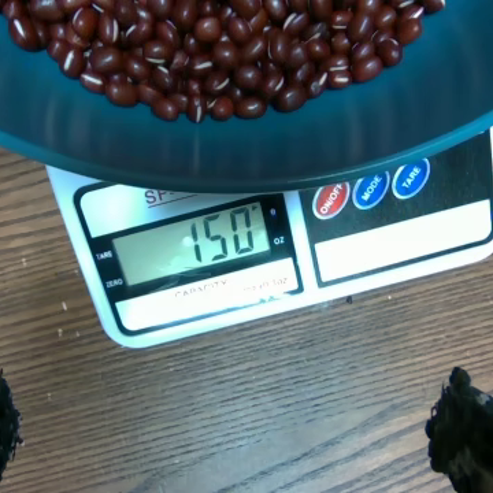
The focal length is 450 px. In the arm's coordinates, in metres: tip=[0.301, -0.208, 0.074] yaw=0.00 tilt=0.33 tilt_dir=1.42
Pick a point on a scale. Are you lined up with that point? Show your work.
Scale: at (200, 262)
Spot straight below the gripper: (222, 316)
Gap right in the image ≈ -0.008 m
Gap up in the image ≈ 0.020 m
Image right, in the arm's axes = (cos(yaw), sin(yaw)) = (cos(0.00), sin(0.00)) = (1.000, 0.000)
Image up, in the arm's axes = (-sin(yaw), cos(yaw)) = (0.000, 1.000)
Move = gap right × image right + gap up × image up = -0.008 × (1.000, 0.000) + 0.020 × (0.000, 1.000) = (-0.008, 0.020) m
Goal = tip + move = (0.301, -0.208) + (-0.008, 0.020) = (0.293, -0.188) m
Distance to move = √((-0.008)² + 0.020²) = 0.022 m
Lined up (within 0.02 m)? 0.022 ≥ 0.02, so no
